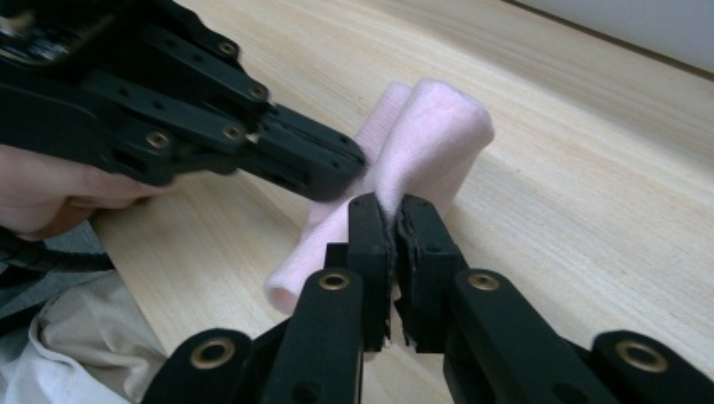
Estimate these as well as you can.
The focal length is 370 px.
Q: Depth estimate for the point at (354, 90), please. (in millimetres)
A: 205 mm
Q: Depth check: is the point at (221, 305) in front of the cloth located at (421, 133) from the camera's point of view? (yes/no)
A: no
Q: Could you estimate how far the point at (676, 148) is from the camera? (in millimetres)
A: 149 mm
